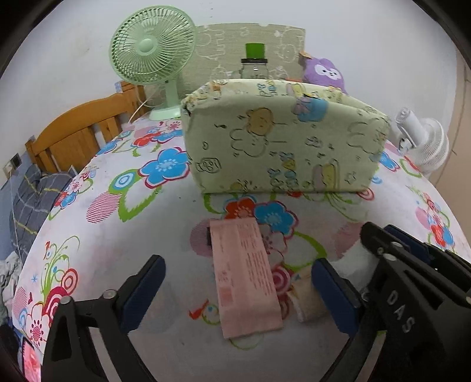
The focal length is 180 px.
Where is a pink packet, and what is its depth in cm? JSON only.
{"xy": [249, 305], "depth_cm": 10.1}
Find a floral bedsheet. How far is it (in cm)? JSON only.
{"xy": [136, 203], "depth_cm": 18.4}
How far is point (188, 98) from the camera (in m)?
0.115
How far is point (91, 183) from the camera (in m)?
0.223
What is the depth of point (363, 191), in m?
0.178
